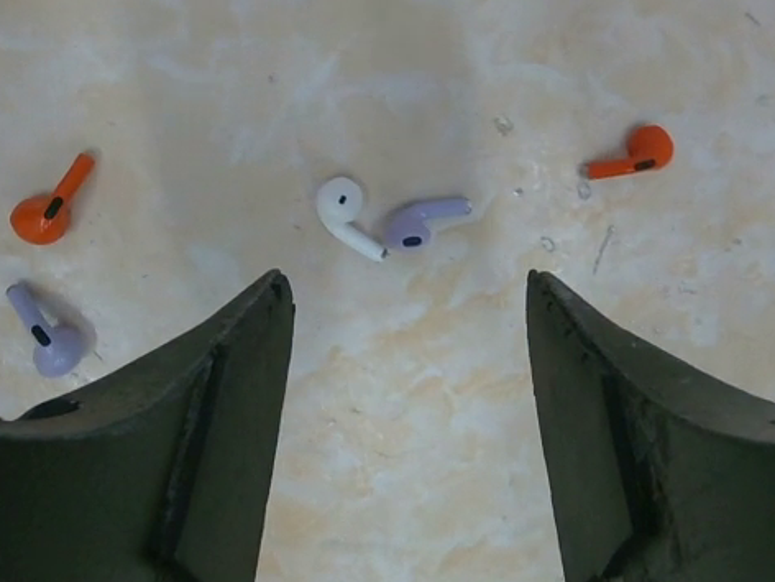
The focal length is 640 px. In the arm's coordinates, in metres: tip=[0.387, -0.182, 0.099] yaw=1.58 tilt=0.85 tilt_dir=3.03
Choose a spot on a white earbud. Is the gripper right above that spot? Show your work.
White earbud: pixel (339, 201)
Spot straight below the gripper: (386, 254)
Gap right in the picture ≈ -0.016 m
Gap up in the picture ≈ 0.019 m
Picture right, in the arm's axes = (cos(yaw), sin(yaw)) = (cos(1.58), sin(1.58)) = (-0.009, 1.000)
Picture up, in the arm's axes = (-sin(yaw), cos(yaw)) = (-1.000, -0.009)
Move = gap right · picture right + gap up · picture up = -0.016 · (-0.009, 1.000) + 0.019 · (-1.000, -0.009) = (-0.019, -0.016) m
New position = tip + move = (0.387, -0.182) + (-0.019, -0.016) = (0.368, -0.198) m
Length of the move = √((-0.019)² + (-0.016)²) = 0.025 m
Lined up (within 0.02 m)? 0.025 ≥ 0.02, so no
